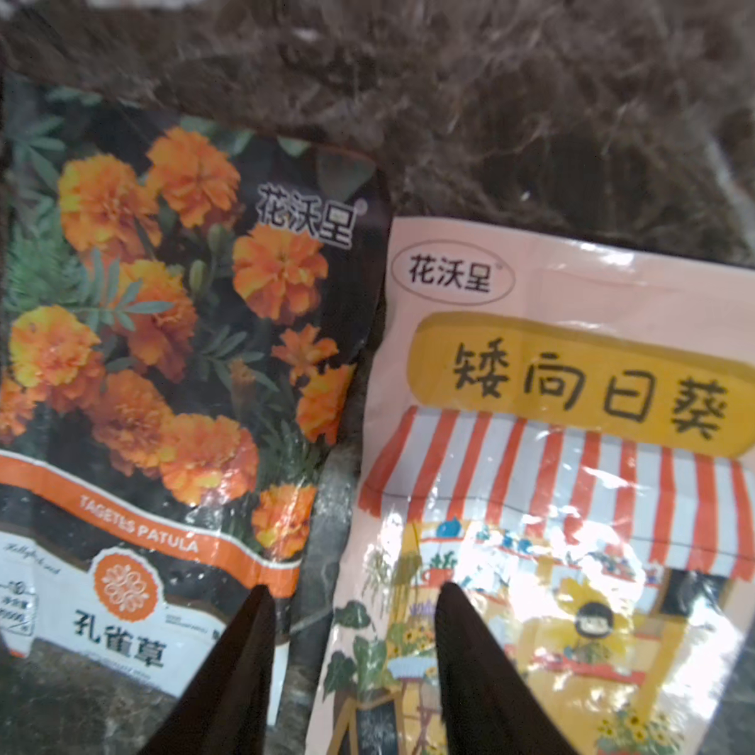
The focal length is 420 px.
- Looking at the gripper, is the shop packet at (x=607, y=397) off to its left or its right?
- right
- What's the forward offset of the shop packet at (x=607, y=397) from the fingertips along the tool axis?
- 0.029 m
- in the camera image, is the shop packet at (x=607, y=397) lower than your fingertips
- no
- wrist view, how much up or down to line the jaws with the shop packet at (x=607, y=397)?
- up by 0.034 m
